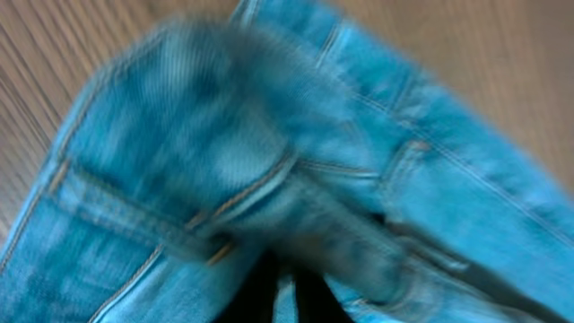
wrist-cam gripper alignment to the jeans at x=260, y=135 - 1.3 cm to the left, 2.1 cm up
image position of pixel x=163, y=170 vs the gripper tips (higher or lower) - higher
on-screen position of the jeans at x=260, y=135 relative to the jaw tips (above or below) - above
